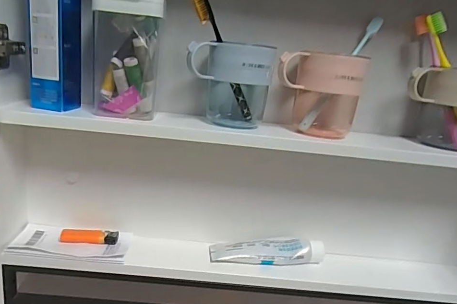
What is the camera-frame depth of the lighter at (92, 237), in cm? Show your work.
Opposite edges: (59, 235), (118, 238)
Physical span across the view ≈ 8.5 cm
Apparent span = √((118 - 59)² + (238 - 235)²) = 59 px
Focal length ≈ 370 px
Depth = focal length · physical span / apparent span = 370 · 8.5 / 59 = 53.3 cm
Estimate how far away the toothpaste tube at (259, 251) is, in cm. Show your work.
Opposite edges: (208, 251), (324, 251)
Physical span across the view ≈ 17.1 cm
Apparent span = 324 - 208 = 116 px
Depth = focal length · physical span / apparent span = 370 · 17.1 / 116 = 54.5 cm
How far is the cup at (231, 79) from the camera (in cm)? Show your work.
Opposite edges: (186, 60), (275, 60)
Physical span across the view ≈ 11.7 cm
Apparent span = 275 - 186 = 89 px
Depth = focal length · physical span / apparent span = 370 · 11.7 / 89 = 48.6 cm
